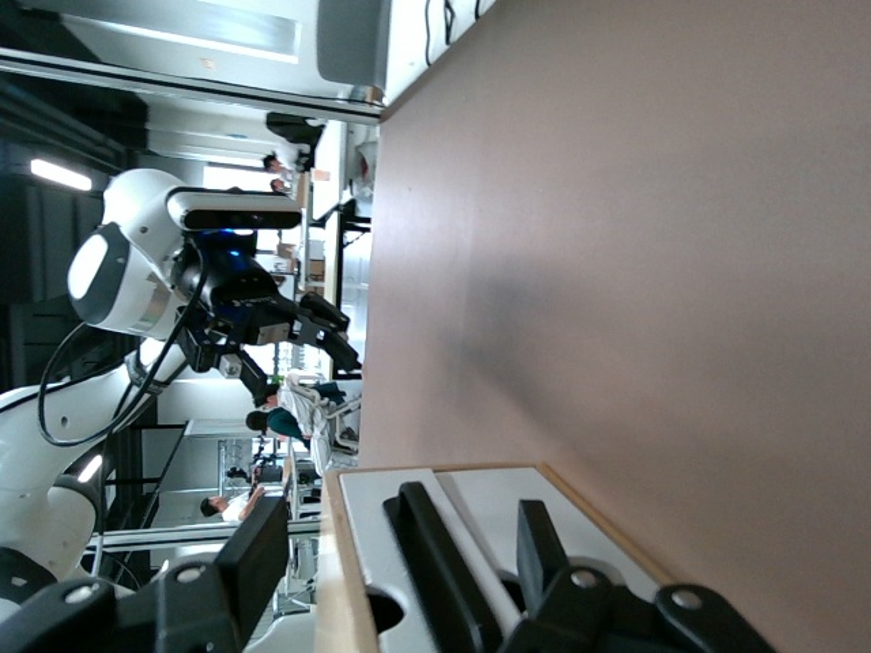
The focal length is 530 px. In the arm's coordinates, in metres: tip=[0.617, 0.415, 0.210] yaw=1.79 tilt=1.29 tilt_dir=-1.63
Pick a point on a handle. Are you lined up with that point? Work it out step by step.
Handle: at (436, 572)
Going straight down, the gripper lands: right of the image
Gap right in the image ≈ -0.124 m
Gap up in the image ≈ -0.053 m
Image right, in the arm's axes = (cos(yaw), sin(yaw)) = (cos(1.79), sin(1.79)) = (-0.217, 0.976)
Image up, in the arm's axes = (-sin(yaw), cos(yaw)) = (-0.976, -0.217)
Move = gap right × image right + gap up × image up = -0.124 × (-0.217, 0.976) + (-0.053) × (-0.976, -0.217) = (0.079, -0.110) m
New position = tip + move = (0.617, 0.415) + (0.079, -0.110) = (0.696, 0.305) m
Length of the move = √(0.079² + (-0.110)²) = 0.135 m
Lined up (within 0.02 m)? 0.135 ≥ 0.02, so no
